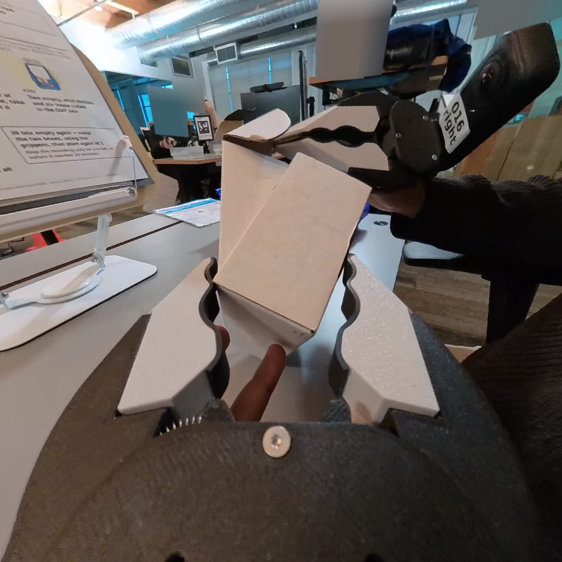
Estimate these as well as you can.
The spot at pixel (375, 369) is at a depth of 70 mm.
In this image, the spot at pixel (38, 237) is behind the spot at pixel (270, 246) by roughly 2332 mm.
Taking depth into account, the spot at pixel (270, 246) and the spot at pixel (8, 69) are 409 mm apart.
